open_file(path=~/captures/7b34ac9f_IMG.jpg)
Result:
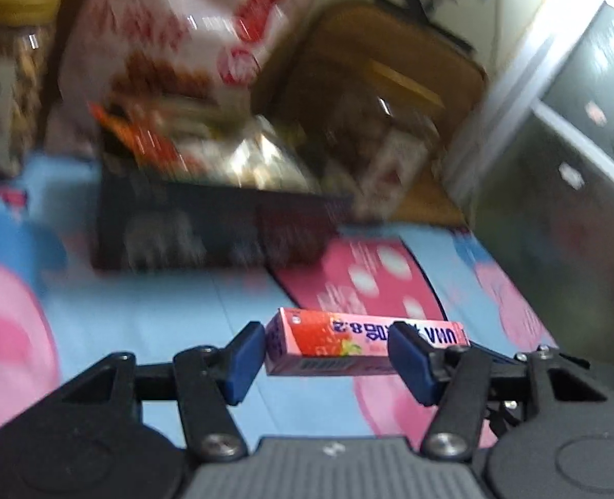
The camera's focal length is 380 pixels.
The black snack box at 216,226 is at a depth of 10.2 inches.
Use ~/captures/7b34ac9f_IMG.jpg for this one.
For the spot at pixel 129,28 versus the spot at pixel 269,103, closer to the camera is the spot at pixel 129,28.
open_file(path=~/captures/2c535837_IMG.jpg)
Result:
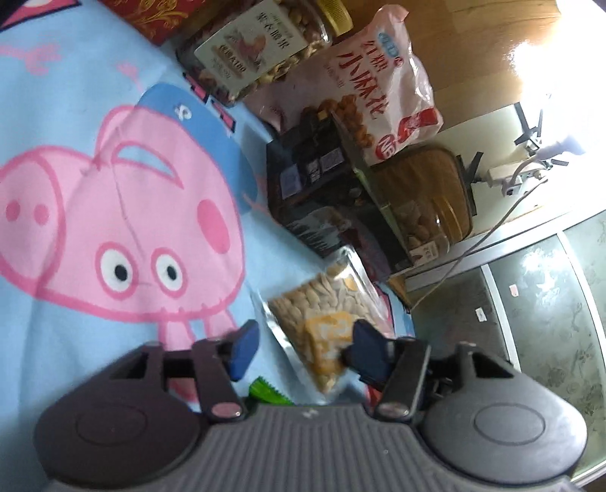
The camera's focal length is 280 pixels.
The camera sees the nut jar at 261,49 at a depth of 8.0 inches.
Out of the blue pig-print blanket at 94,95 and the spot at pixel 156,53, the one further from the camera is the spot at pixel 156,53.
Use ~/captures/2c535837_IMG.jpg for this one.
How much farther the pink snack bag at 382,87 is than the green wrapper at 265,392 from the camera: 6.1 inches.
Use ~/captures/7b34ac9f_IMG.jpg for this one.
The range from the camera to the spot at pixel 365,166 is 15.2 inches.
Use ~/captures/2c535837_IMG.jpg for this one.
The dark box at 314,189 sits 9.2 inches from the camera.
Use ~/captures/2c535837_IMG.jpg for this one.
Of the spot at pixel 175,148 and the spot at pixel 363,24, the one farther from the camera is the spot at pixel 363,24.
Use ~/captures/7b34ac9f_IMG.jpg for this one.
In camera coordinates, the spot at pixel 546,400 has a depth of 2.6 inches.
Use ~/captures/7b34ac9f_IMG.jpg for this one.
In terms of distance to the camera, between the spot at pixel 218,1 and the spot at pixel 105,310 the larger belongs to the spot at pixel 218,1.
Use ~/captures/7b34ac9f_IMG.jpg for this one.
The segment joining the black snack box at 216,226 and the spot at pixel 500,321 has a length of 14.1 inches.
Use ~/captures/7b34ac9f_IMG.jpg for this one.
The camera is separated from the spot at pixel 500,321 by 16.7 inches.
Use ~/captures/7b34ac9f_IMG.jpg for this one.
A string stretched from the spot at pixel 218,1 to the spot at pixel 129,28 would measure 3.5 inches.
